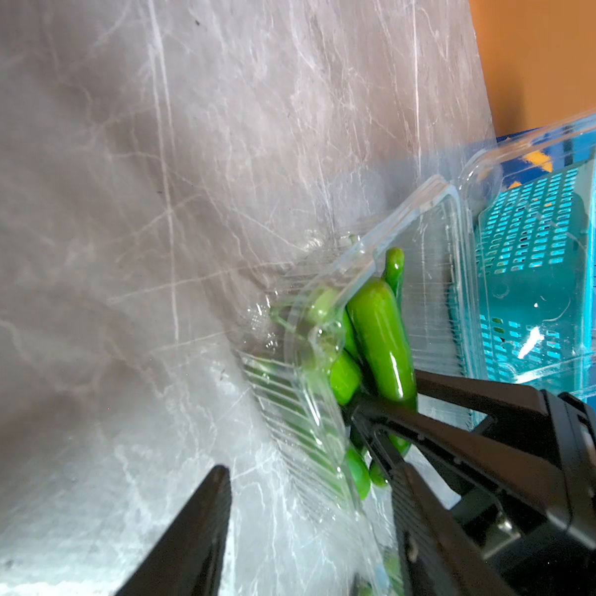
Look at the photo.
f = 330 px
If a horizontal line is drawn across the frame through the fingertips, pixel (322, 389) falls above it.
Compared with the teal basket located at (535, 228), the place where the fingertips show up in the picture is lower.
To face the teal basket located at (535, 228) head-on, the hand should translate 19.6 centimeters to the right and 0.2 centimeters up.
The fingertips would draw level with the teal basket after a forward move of 22.7 centimeters.
